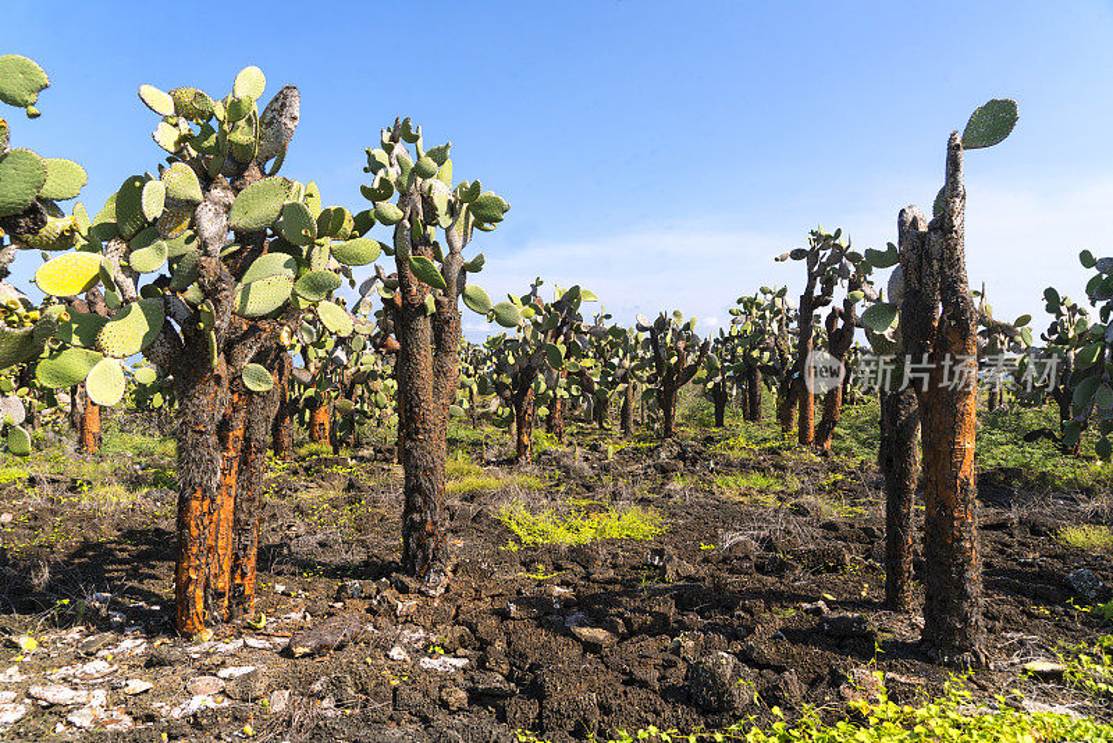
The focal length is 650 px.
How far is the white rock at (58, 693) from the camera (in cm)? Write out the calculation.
Edge pixels: (27, 692), (89, 696)
True size ~ 30.9 cm
Apparent size = sqrt((89 - 27)**2 + (696 - 692)**2) = 62 px
Depth = focal length * true size / apparent size = 650 * 30.9 / 62 = 324.0 cm
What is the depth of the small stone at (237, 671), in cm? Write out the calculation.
Edge pixels: (218, 670), (257, 669)
True size ~ 21.2 cm
Apparent size = sqrt((257 - 218)**2 + (670 - 669)**2) = 39 px
Depth = focal length * true size / apparent size = 650 * 21.2 / 39 = 353.3 cm
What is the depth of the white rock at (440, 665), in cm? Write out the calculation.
Edge pixels: (418, 662), (467, 665)
True size ~ 28.3 cm
Apparent size = sqrt((467 - 418)**2 + (665 - 662)**2) = 49 px
Depth = focal length * true size / apparent size = 650 * 28.3 / 49 = 375.4 cm
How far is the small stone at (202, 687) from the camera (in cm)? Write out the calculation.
Edge pixels: (185, 686), (224, 685)
True size ~ 20.1 cm
Apparent size = sqrt((224 - 185)**2 + (686 - 685)**2) = 39 px
Depth = focal length * true size / apparent size = 650 * 20.1 / 39 = 335.0 cm
